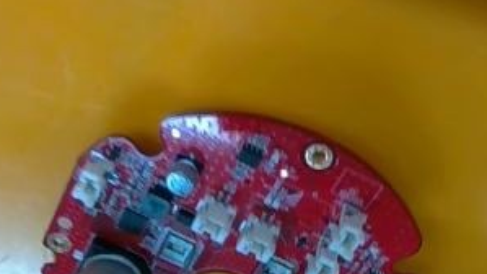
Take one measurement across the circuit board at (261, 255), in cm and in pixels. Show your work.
True size ≈ 8.7 cm
Edge pixels: (51, 252), (404, 258)
Size in the image = √((404 - 51)² + (258 - 252)²) = 353 px
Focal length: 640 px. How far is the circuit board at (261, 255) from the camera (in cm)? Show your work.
Distance = focal length · true size / size in the image = 640 · 8.7 / 353 = 15.8 cm
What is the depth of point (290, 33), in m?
0.15
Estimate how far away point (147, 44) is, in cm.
14.7
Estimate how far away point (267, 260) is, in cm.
15.4
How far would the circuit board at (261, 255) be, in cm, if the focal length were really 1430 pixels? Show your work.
Distance = focal length · true size / size in the image = 1430 · 8.7 / 353 = 35.2 cm
